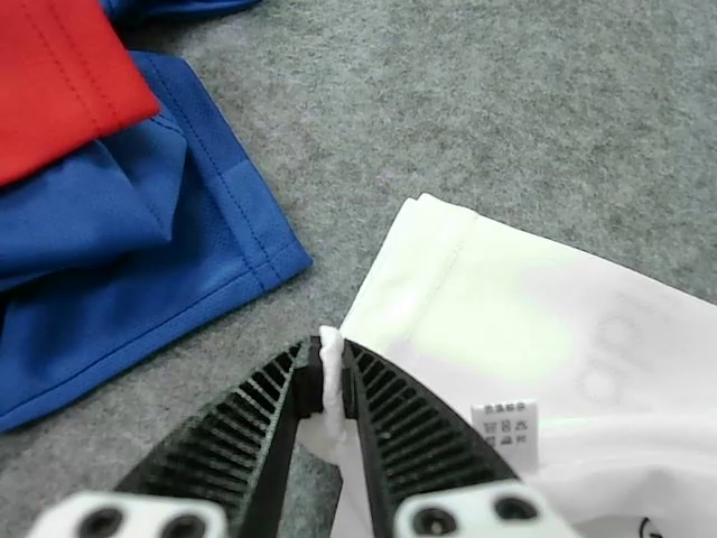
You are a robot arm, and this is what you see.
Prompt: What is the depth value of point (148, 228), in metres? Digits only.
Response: 0.143

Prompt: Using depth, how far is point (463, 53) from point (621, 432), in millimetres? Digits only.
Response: 149

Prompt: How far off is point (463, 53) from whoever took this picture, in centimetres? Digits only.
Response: 20.6

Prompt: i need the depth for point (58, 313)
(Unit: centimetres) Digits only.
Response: 15.8

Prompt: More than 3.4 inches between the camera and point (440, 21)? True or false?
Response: True

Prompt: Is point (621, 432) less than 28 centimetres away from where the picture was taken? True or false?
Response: True

